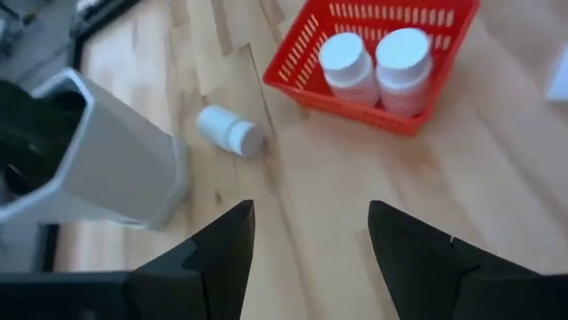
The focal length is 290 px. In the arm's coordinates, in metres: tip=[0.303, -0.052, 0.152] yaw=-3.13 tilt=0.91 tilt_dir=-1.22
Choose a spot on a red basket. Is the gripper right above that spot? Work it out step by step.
Red basket: at (371, 18)
Going straight down, the gripper lands at: (373, 266)
Gap right in the picture ≈ 0.038 m
Gap up in the picture ≈ 0.217 m
Picture right, in the arm's axes = (cos(yaw), sin(yaw)) = (cos(-3.13), sin(-3.13)) = (-1.000, -0.012)
Picture up, in the arm's axes = (-sin(yaw), cos(yaw)) = (0.012, -1.000)
Move = gap right × picture right + gap up × picture up = 0.038 × (-1.000, -0.012) + 0.217 × (0.012, -1.000) = (-0.035, -0.217) m
Goal = tip + move = (0.303, -0.052) + (-0.035, -0.217) = (0.268, -0.269) m
Distance to move = √((-0.035)² + (-0.217)²) = 0.220 m
Lined up (within 0.02 m)? 0.220 ≥ 0.02, so no
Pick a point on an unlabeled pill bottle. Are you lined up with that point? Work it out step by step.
Unlabeled pill bottle: at (403, 49)
Going straight down, the gripper lands at: (373, 266)
Gap right in the picture ≈ 0.053 m
Gap up in the picture ≈ 0.132 m
Picture right, in the arm's axes = (cos(yaw), sin(yaw)) = (cos(-3.13), sin(-3.13)) = (-1.000, -0.012)
Picture up, in the arm's axes = (-sin(yaw), cos(yaw)) = (0.012, -1.000)
Move = gap right × picture right + gap up × picture up = 0.053 × (-1.000, -0.012) + 0.132 × (0.012, -1.000) = (-0.051, -0.133) m
Goal = tip + move = (0.303, -0.052) + (-0.051, -0.133) = (0.252, -0.185) m
Distance to move = √((-0.051)² + (-0.133)²) = 0.142 m
Lined up (within 0.02 m)? 0.142 ≥ 0.02, so no
